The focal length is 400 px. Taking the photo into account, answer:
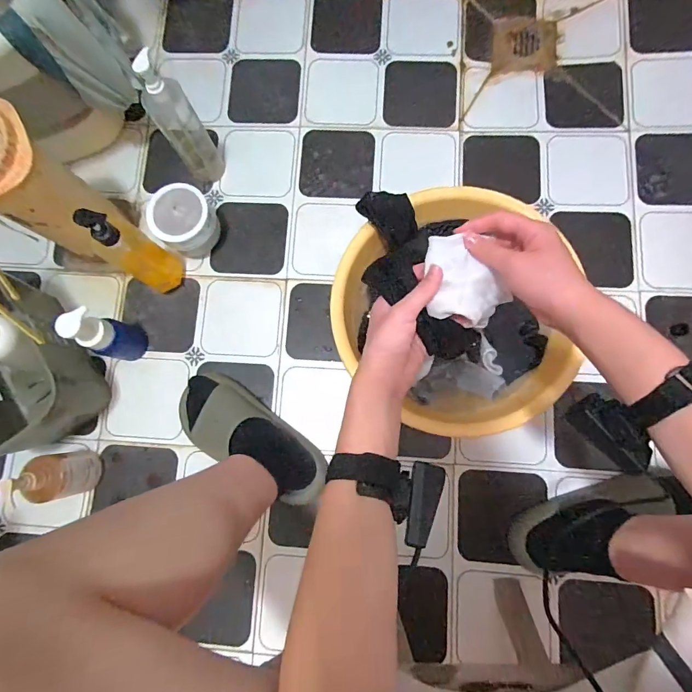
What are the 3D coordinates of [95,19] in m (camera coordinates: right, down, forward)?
(-0.360, -0.470, 0.571)

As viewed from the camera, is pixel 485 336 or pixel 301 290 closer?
pixel 485 336

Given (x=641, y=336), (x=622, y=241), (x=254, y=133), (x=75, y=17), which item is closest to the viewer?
(x=641, y=336)

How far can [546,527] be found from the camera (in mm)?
583

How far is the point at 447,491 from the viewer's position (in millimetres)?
633

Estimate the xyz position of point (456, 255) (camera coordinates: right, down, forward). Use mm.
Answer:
(110, -89, 393)

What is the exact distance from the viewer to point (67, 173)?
1.935 feet

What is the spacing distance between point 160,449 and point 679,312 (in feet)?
2.876

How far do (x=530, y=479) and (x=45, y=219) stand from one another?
0.825 metres

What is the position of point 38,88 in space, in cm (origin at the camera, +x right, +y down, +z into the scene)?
(-52.0, -43.5, 67.0)

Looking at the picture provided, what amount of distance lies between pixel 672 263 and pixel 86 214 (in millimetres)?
897

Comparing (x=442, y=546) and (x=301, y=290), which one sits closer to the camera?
(x=442, y=546)

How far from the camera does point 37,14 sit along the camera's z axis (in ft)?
1.648

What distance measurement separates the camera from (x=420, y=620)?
0.564 meters

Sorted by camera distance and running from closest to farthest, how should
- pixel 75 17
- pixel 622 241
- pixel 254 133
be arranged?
pixel 75 17
pixel 622 241
pixel 254 133

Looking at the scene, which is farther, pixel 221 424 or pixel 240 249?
pixel 240 249

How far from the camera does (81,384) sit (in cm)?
65.5

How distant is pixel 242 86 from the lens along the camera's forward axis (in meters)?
0.770

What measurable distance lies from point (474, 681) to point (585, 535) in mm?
249

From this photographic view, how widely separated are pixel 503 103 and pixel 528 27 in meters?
0.170

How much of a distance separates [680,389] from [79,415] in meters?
0.788

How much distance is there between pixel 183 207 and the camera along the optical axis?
2.113ft

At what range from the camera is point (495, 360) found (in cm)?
59.7
